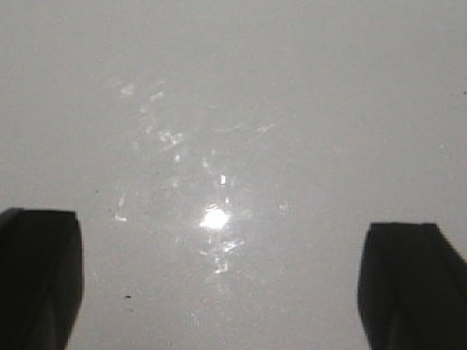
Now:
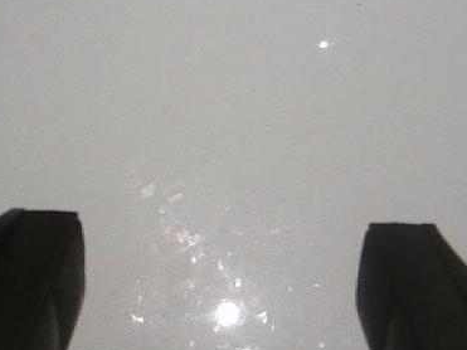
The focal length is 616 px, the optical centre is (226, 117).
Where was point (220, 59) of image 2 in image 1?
out of view
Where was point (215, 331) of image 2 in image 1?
[201, 227]
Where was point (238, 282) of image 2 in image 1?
[223, 179]
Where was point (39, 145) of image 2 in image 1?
[12, 44]
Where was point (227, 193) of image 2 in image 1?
[210, 91]
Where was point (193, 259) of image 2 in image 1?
[176, 158]
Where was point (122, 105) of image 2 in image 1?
[99, 1]
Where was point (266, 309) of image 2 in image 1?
[251, 205]
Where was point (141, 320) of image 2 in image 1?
[124, 219]
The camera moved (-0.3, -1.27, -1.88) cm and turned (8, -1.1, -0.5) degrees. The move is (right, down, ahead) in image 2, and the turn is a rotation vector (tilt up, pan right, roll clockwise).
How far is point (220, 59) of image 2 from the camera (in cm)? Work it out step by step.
Match in image 1: out of view, so can't triangulate
Estimated depth ≈ 54.2 cm
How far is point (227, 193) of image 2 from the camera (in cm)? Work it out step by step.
Match in image 1: (210, 91)
Lens distortion: small
With the camera's turn undone = (210, 91) rotated by (-8, 1.1, 0.5) degrees = (222, 177)
Parallax in y = 177 - 193 = -16 px
Pixels from centre = 177 - 117 = 60 px
Depth = (focal length · move down - pixels from centre · move ahead) / parallax = (616 · (-1.27) - 60 · (-1.88)) / (-16) = (-782.32 - (-112.8)) / (-16) = -669.52 / (-16) = 41.8 cm
